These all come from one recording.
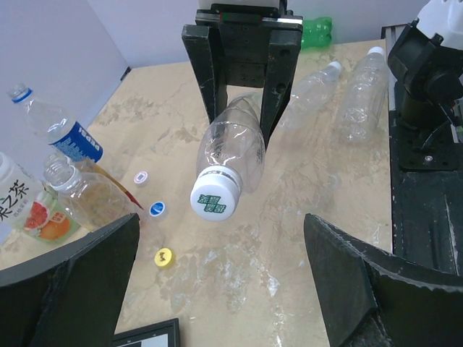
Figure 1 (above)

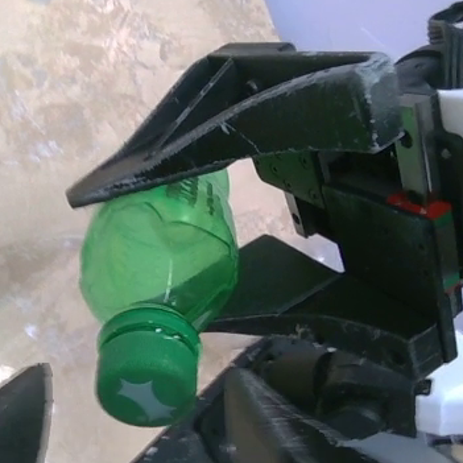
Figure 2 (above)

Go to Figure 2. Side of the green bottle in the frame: left.
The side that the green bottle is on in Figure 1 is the right.
